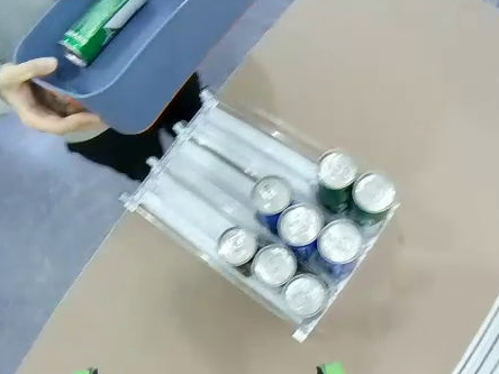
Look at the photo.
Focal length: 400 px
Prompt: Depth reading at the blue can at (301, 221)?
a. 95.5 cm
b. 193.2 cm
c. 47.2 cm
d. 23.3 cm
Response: c. 47.2 cm

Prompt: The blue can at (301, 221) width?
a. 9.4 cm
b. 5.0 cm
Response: b. 5.0 cm

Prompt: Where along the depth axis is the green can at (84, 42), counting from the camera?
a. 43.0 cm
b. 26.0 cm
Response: a. 43.0 cm

